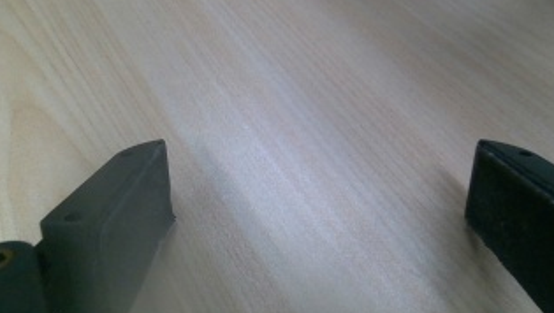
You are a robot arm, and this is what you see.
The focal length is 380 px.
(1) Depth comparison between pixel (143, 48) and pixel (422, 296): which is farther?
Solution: pixel (143, 48)
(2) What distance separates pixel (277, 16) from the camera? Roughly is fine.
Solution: 14 centimetres or so.
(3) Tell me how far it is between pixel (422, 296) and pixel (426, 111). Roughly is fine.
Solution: Straight line: 5 centimetres.
